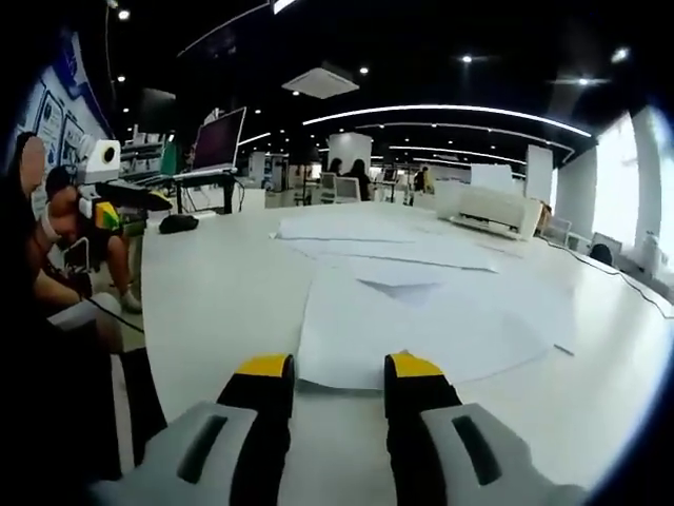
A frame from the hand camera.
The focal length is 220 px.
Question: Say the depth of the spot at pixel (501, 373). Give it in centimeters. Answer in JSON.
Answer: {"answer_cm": 10.3}

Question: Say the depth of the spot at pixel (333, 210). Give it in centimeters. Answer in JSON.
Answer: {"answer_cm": 76.0}

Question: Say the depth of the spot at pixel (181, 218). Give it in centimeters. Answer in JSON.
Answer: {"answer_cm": 40.6}

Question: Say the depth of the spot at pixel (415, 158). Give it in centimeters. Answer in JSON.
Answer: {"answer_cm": 489.2}

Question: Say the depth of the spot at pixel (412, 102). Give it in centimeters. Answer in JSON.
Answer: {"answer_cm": 342.2}

